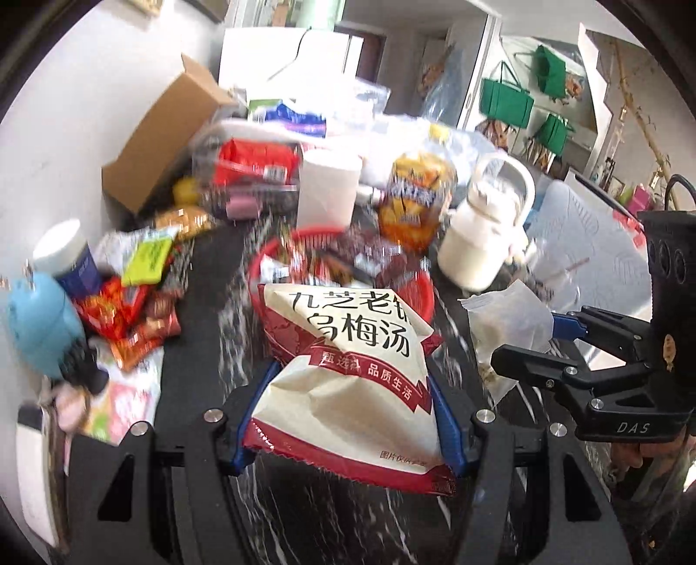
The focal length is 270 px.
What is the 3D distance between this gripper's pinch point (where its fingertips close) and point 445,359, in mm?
183

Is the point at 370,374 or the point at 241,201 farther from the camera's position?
the point at 241,201

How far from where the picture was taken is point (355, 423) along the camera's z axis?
0.231 ft

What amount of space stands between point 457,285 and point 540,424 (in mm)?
227

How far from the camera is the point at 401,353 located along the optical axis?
8.5 cm

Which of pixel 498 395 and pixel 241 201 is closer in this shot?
pixel 498 395

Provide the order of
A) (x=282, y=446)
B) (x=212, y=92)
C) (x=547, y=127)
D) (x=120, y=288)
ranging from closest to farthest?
(x=282, y=446), (x=120, y=288), (x=212, y=92), (x=547, y=127)

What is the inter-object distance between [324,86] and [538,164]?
91.03 inches

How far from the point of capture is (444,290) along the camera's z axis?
0.361 metres

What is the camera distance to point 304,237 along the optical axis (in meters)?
0.293

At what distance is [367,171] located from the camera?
53.2cm

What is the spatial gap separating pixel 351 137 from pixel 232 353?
0.524m

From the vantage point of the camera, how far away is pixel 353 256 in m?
0.254

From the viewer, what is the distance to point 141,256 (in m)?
0.244

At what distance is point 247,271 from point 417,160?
27.4 centimetres

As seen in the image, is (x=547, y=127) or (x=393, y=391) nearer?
(x=393, y=391)

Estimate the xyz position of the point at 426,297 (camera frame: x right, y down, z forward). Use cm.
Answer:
(7.8, 0.3, 25.4)

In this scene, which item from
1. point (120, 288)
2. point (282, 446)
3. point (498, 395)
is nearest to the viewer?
point (282, 446)

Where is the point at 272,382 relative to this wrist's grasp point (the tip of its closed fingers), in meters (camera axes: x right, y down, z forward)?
(-0.022, -0.008, -0.054)

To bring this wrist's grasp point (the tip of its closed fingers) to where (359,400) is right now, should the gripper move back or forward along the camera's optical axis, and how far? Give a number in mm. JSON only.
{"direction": "back", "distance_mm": 59}

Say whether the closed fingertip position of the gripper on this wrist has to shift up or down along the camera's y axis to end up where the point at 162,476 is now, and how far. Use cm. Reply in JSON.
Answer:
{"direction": "down", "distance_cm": 2.0}

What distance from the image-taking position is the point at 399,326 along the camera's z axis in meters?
0.093

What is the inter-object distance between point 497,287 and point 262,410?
0.426 metres

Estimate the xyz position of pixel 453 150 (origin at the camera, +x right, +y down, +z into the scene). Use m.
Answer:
(0.311, -0.417, 0.649)

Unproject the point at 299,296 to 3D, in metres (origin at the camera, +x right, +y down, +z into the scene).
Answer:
(-0.017, 0.001, 0.097)

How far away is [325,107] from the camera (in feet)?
1.752

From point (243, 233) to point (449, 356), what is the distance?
32.7 centimetres
